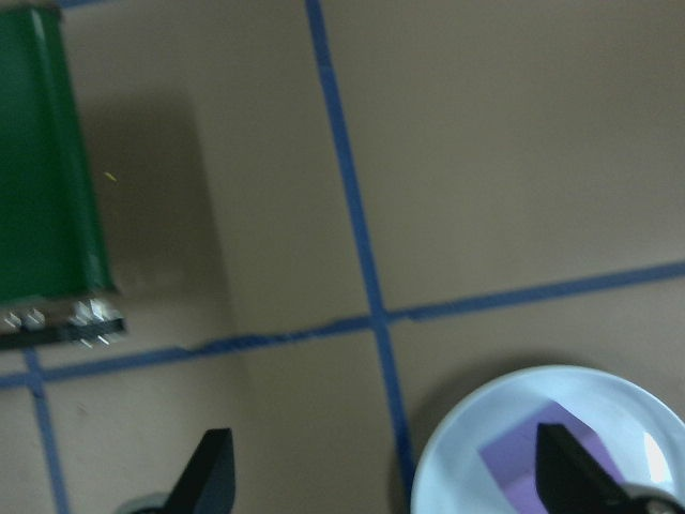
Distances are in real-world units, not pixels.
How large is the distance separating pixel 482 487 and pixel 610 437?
90mm

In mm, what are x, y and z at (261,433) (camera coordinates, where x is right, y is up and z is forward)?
(-57, -119, 333)

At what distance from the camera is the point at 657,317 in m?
0.324

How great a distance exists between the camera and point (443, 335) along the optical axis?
13.03 inches

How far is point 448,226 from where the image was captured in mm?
329

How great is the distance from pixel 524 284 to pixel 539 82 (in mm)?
132

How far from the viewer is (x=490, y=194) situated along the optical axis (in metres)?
0.327

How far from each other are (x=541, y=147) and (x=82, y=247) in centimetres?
28.5

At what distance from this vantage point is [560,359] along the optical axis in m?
0.328

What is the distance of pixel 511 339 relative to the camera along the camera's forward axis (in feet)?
1.080

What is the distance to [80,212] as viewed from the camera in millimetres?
271

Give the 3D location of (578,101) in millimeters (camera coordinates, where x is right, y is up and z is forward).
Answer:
(151, 101, 323)

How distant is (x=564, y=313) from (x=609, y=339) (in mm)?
34

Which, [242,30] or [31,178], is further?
[242,30]

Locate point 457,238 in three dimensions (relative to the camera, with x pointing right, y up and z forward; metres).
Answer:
(0.074, 0.012, 0.329)

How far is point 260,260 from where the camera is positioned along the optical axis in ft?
1.069

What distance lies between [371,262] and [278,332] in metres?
0.078

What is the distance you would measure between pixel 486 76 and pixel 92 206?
10.06 inches

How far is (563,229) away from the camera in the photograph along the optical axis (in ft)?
1.068

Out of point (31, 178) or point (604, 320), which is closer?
point (31, 178)
